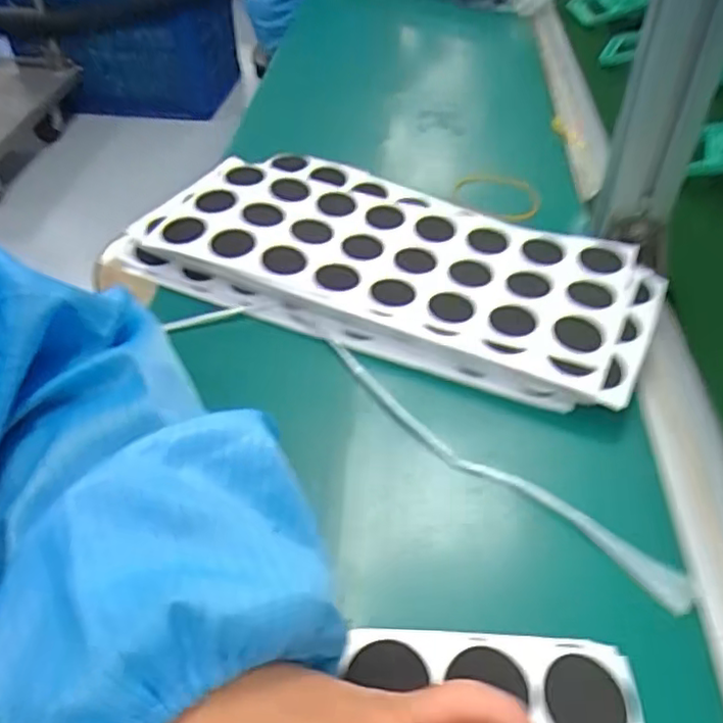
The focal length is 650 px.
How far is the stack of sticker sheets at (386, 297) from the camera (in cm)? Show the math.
Edge pixels: (134, 222), (638, 373)
True span ≈ 35.2 cm
Span in the image = √((638 − 134)² + (373 − 222)²) = 526 px
Distance = focal length × true span / span in the image = 650 × 35.2 / 526 = 43.5 cm
